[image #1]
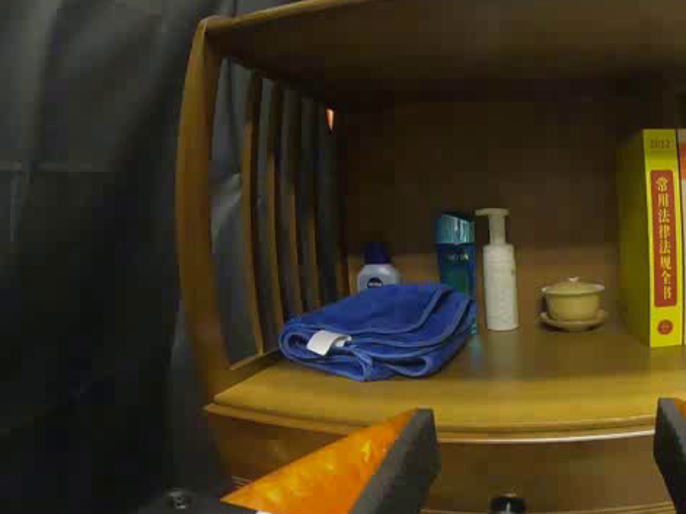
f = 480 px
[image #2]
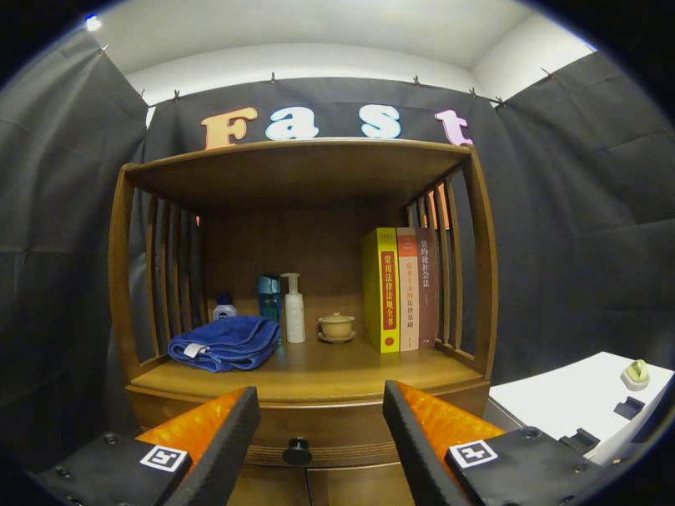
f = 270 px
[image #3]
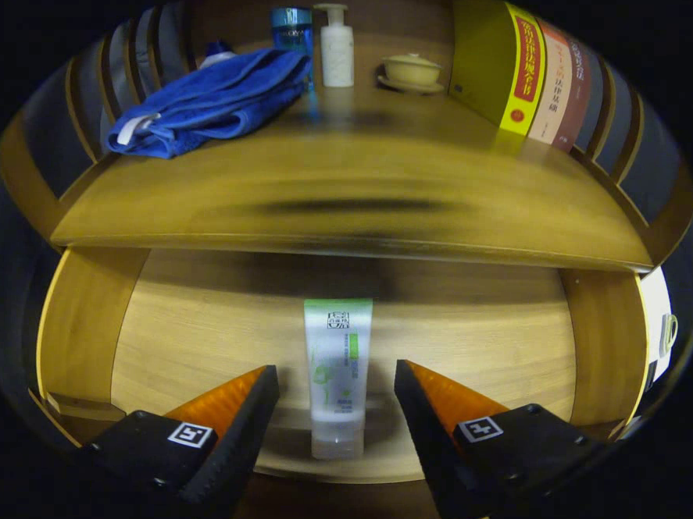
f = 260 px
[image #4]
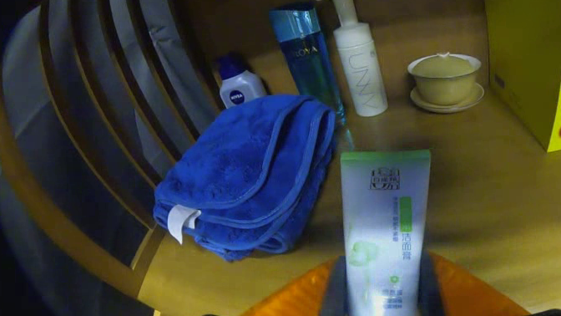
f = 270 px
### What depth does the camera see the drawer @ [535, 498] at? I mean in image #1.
33.2 cm.

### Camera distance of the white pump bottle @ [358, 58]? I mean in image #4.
31.2 cm.

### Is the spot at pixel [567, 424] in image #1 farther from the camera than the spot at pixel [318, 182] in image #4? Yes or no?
Yes.

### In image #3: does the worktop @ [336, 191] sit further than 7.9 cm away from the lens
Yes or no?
Yes.

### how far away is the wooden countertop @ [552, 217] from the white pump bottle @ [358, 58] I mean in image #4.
29.5 cm.

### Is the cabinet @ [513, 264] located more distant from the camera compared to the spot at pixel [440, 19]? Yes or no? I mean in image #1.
Yes.

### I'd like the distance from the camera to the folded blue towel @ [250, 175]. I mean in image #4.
23.7 cm.

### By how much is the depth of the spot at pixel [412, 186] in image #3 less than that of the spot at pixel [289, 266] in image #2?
61.2 cm.

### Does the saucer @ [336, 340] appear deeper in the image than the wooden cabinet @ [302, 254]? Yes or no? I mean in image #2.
No.

